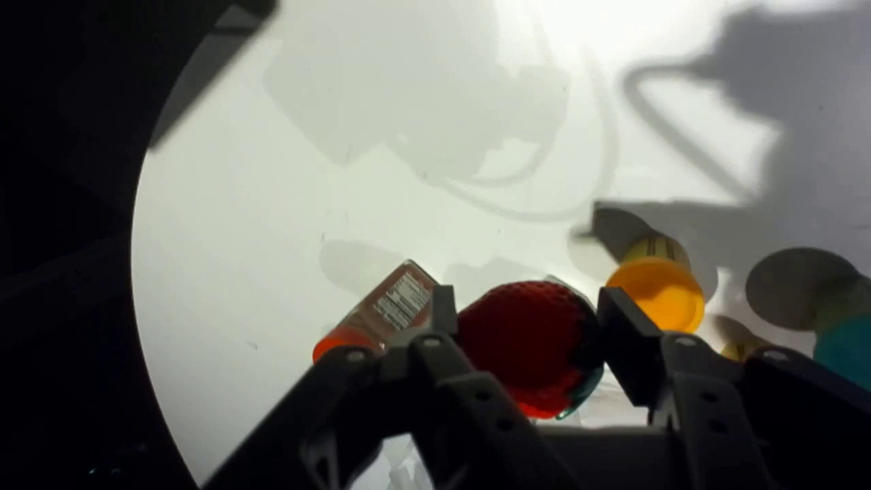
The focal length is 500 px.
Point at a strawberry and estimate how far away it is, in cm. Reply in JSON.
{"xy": [520, 340], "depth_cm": 15.2}
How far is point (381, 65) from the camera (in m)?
0.335
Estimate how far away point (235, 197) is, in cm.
44.3
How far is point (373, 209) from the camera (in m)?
0.386
